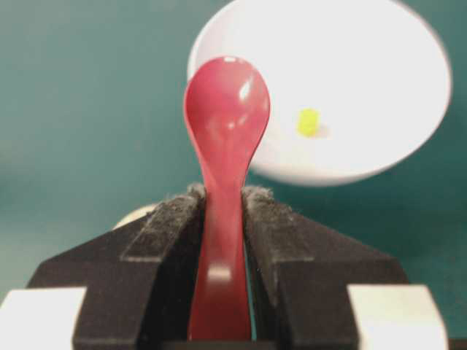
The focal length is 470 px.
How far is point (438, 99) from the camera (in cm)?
27.2
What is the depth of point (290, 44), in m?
0.338
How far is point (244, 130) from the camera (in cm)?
17.2
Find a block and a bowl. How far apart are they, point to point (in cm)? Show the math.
Block: at (309, 122), depth ~ 31.5 cm
Bowl: at (365, 74), depth ~ 33.3 cm
Gap across the image ~ 5.5 cm
Depth gap = 33.3 - 31.5 = 1.8 cm
Distance = sqrt(gap across the image**2 + depth gap**2) = sqrt(5.5**2 + 1.8**2) = 5.8 cm
